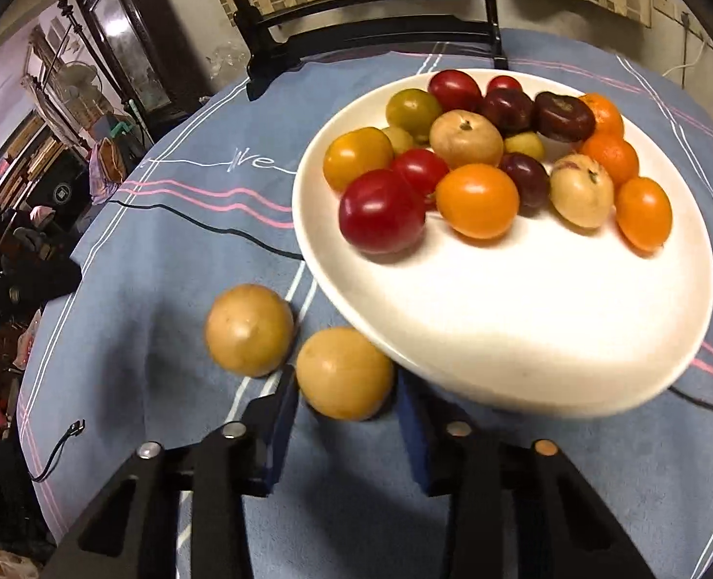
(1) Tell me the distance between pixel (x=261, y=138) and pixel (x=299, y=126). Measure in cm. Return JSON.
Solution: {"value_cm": 3.9}
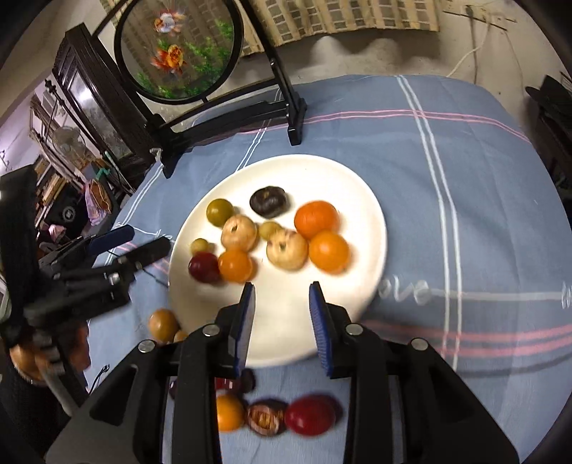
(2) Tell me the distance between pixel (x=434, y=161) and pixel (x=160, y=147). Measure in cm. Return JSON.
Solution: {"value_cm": 56.9}
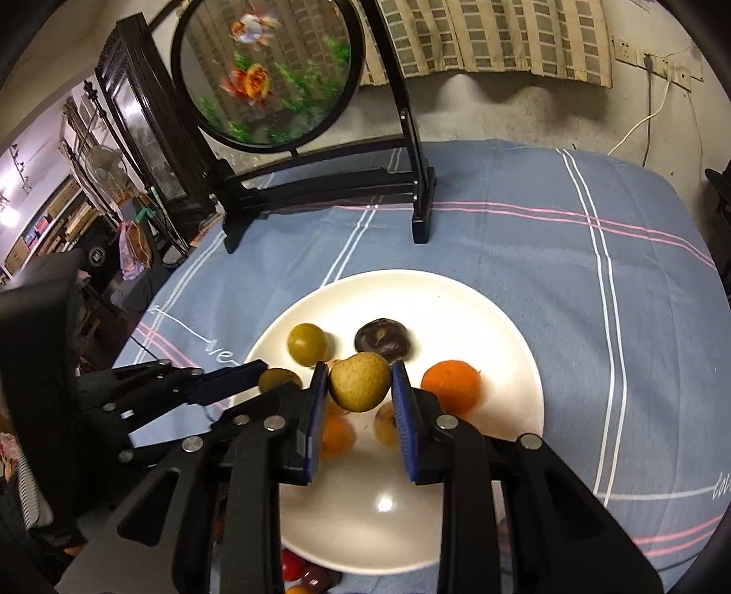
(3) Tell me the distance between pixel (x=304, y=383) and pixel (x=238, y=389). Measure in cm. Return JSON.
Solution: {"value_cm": 9.6}
